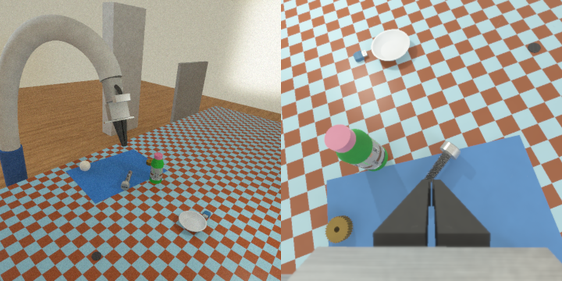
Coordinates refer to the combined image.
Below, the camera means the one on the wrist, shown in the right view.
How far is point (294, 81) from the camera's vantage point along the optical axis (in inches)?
14.97

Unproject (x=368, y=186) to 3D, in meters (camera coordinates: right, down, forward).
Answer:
(-0.085, 0.074, 0.290)

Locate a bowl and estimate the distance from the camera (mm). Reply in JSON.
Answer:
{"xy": [390, 45], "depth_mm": 373}

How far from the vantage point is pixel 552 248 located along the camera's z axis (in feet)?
0.756

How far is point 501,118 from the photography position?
29.7cm

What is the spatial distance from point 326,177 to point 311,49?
0.958ft

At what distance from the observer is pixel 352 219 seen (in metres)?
0.278

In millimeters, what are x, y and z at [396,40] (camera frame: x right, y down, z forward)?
(-51, -210, 374)

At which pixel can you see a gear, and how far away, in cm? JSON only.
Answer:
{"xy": [335, 229], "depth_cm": 26.6}

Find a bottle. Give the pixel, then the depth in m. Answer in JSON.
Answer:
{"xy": [356, 147], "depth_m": 0.214}

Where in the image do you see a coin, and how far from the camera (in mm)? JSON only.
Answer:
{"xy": [534, 48], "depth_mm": 328}

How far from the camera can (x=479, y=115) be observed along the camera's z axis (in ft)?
0.995

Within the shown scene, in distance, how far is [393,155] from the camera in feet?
0.991

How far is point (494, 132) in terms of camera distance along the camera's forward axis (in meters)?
0.291

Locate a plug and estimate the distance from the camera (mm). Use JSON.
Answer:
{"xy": [360, 55], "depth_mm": 368}

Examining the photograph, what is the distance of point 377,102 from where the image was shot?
0.338m

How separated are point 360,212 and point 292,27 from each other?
458 mm

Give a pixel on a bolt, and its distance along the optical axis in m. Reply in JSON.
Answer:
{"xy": [443, 159], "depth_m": 0.265}
